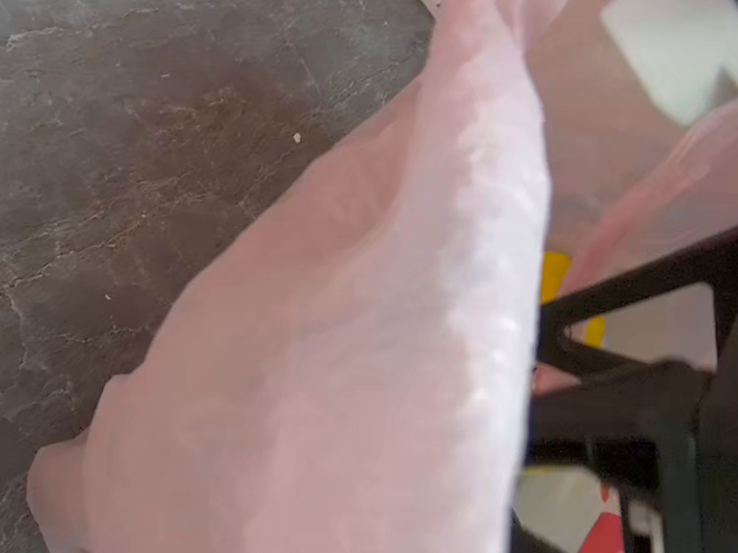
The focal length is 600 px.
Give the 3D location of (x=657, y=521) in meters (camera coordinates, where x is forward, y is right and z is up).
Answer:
(0.119, 0.048, -0.040)

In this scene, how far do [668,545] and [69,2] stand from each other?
0.43m

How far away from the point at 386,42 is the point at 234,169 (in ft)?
0.60

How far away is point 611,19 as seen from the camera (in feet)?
0.47

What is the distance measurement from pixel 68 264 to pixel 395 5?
34.7 cm

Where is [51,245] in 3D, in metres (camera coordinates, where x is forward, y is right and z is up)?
(0.303, -0.176, 0.016)

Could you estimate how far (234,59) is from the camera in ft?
1.37

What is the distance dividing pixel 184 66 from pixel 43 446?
25.2 centimetres

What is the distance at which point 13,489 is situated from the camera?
24.8cm

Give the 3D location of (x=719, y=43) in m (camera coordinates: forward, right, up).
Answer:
(0.136, 0.066, 0.043)

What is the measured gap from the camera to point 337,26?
0.47 meters

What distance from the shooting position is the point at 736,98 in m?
0.14

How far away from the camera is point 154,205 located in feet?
1.12

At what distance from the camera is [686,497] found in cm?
11.2

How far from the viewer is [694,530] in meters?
0.11

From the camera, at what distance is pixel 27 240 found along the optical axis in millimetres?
298
